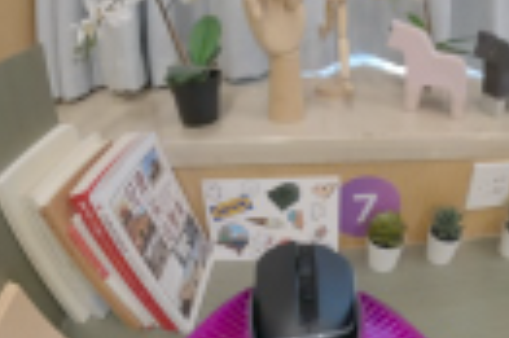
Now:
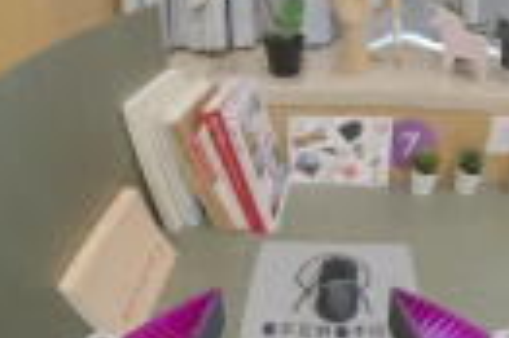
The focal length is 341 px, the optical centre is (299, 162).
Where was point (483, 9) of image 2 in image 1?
[456, 22]
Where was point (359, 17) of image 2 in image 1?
[289, 42]
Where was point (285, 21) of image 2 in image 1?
[195, 53]
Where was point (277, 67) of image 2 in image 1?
[188, 115]
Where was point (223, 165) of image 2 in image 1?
[109, 258]
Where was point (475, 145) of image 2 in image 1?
[452, 203]
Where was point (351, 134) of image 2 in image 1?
[285, 199]
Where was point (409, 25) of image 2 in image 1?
[365, 45]
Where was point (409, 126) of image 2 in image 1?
[363, 185]
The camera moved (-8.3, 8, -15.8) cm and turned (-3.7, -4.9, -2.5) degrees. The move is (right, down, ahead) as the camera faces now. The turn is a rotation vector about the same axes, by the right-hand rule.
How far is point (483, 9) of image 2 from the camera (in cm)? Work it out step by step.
Match in image 1: (456, 22)
Lens distortion: too large to triangulate
Depth: about 83.8 cm
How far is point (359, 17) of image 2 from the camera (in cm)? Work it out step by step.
Match in image 1: (289, 42)
Lens distortion: too large to triangulate
Depth: about 61.2 cm
